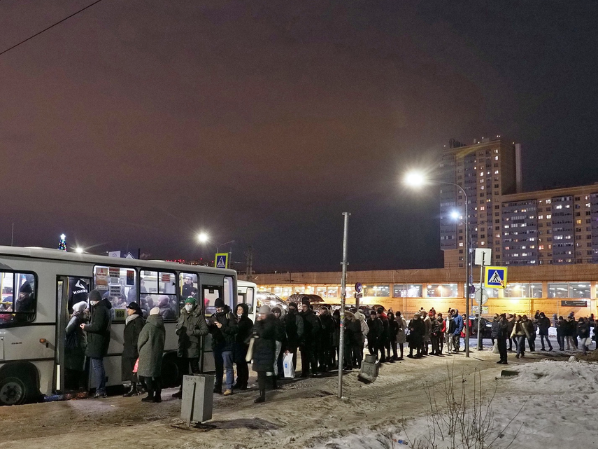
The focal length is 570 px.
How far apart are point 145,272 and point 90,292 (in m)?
1.52

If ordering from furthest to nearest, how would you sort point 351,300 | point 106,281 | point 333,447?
point 351,300 → point 106,281 → point 333,447

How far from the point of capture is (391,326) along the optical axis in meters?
18.9

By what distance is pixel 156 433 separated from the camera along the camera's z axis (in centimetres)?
716

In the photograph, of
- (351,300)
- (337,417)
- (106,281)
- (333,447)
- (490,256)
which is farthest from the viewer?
(351,300)

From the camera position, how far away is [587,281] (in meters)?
43.7

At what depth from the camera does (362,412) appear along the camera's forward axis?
390 inches

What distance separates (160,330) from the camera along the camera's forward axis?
9494 mm

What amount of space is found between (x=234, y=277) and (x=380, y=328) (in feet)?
17.7

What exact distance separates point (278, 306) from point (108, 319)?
4951 mm

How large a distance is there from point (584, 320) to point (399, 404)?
1917cm

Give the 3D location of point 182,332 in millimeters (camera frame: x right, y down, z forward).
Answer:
(-2230, 2058, 10768)

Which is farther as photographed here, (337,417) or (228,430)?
(337,417)

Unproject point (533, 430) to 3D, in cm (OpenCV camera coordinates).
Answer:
(354, 312, 882)

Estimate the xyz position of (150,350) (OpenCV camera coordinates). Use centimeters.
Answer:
(-249, 210, 937)

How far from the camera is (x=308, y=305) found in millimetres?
14861

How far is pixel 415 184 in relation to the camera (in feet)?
63.9

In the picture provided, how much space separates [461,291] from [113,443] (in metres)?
44.9

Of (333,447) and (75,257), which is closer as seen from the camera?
(333,447)

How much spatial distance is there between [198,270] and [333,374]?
4.69m

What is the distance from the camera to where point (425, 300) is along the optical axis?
166 ft

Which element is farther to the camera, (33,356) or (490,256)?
(490,256)

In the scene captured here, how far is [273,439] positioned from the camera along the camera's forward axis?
7.38 metres
